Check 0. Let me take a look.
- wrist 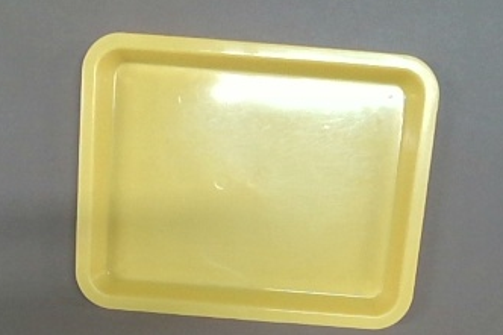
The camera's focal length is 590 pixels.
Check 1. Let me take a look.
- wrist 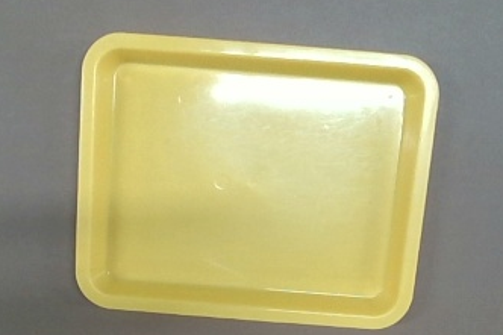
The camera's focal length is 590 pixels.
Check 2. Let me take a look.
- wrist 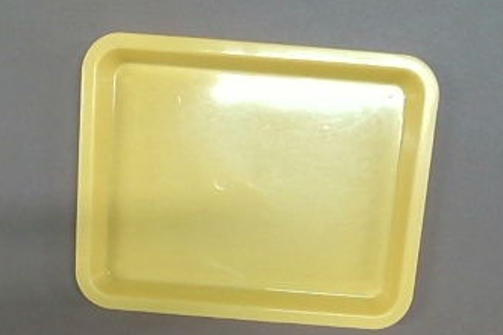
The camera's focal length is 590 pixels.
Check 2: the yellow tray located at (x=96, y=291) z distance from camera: 23 inches
